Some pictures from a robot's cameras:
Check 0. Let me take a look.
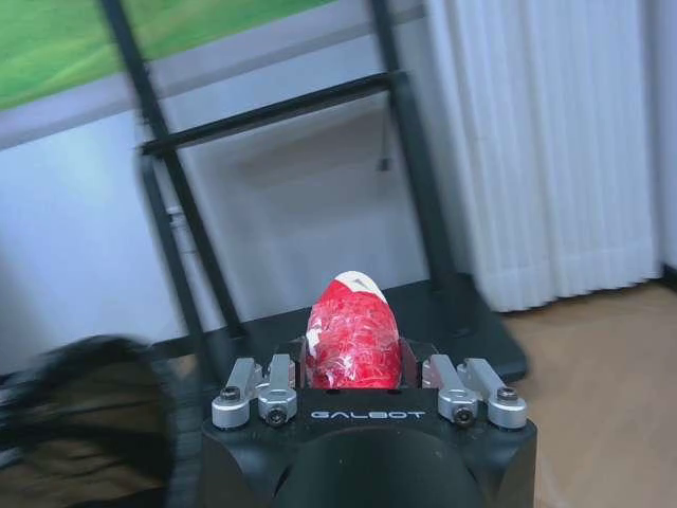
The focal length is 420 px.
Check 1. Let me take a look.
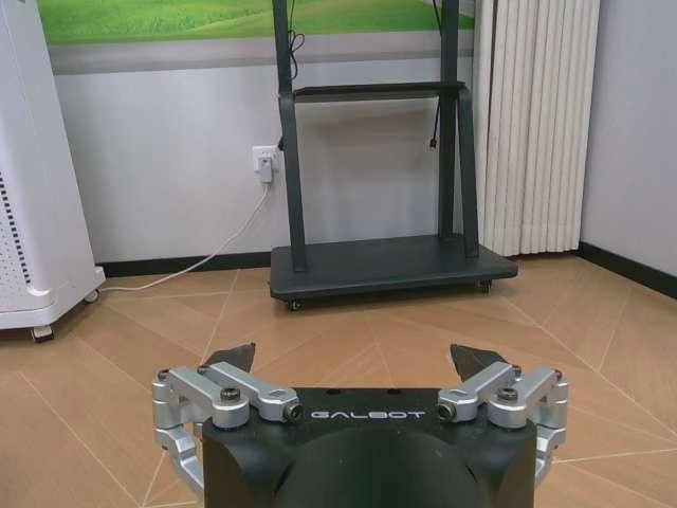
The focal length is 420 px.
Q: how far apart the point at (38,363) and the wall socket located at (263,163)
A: The distance is about 33.9 in.
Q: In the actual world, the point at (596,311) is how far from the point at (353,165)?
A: Approximately 34.3 in.
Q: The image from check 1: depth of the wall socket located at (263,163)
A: Maybe 55.9 in.
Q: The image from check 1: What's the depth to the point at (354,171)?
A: I'd estimate 58.5 in.
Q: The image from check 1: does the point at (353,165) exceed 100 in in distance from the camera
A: no
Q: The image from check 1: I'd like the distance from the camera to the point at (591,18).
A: Roughly 49.7 in.
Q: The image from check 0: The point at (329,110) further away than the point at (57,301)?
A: no
